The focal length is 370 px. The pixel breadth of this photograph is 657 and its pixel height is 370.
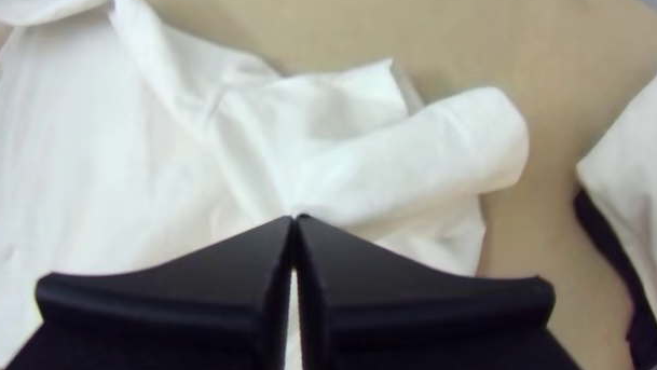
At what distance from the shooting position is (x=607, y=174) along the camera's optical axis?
19.0 cm

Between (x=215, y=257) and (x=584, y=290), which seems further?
(x=584, y=290)

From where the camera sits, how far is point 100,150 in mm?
287

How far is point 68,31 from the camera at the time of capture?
1.056ft

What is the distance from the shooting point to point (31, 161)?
301 millimetres

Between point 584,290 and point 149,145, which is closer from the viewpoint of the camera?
point 584,290

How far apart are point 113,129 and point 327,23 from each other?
0.687ft

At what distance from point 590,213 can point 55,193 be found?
452 millimetres

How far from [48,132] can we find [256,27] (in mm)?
247

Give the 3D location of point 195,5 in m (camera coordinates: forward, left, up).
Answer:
(0.297, 0.122, 0.163)

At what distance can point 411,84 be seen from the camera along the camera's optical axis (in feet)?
0.83

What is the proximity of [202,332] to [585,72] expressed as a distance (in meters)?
0.32

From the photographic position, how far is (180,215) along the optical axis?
0.27m

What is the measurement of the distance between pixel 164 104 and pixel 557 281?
0.33 meters

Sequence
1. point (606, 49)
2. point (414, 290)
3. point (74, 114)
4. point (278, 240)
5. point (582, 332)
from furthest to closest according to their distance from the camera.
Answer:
point (74, 114), point (606, 49), point (582, 332), point (278, 240), point (414, 290)

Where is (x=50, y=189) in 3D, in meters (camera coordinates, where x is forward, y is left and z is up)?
(0.291, 0.271, -0.015)

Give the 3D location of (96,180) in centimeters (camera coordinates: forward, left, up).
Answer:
(28.4, 20.4, -0.3)

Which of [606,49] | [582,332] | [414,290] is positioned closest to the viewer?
[414,290]

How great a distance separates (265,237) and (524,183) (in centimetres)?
21.5

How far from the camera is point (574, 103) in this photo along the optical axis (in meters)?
0.24

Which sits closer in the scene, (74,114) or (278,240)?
(278,240)

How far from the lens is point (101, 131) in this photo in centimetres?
29.1

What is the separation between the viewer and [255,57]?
273mm
